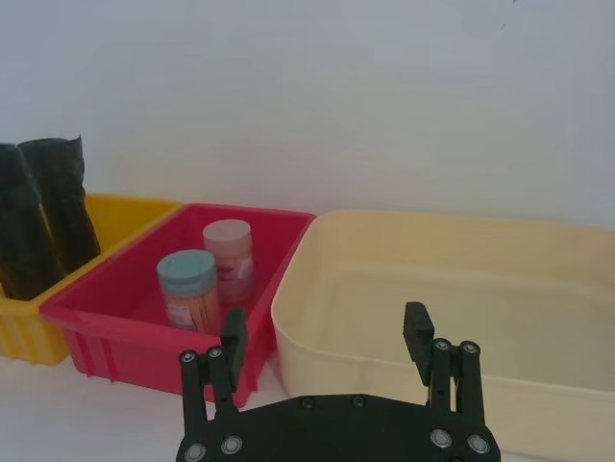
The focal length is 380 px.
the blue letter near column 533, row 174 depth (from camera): No blue letter in view.
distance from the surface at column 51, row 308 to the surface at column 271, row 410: 10.6 inches.
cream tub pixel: column 462, row 288
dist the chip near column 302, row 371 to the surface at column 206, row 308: No chip in this image.
